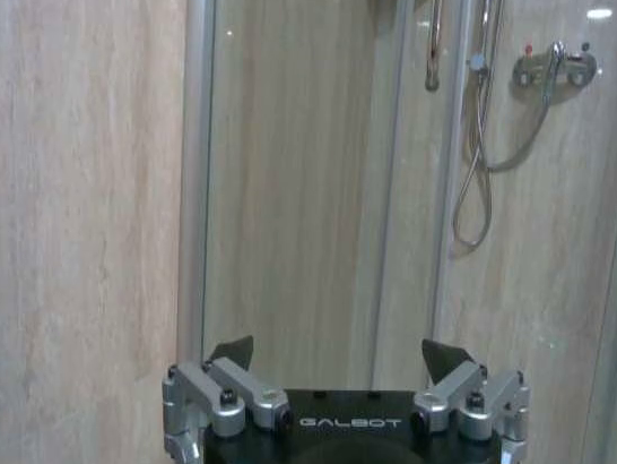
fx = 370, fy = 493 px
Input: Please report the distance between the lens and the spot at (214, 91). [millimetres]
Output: 502 mm
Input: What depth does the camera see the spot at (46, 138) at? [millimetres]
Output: 378 mm
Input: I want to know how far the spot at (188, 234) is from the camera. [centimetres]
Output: 50.7 cm
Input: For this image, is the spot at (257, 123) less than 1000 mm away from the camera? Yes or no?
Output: Yes
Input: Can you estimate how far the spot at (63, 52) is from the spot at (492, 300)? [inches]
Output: 34.6 in
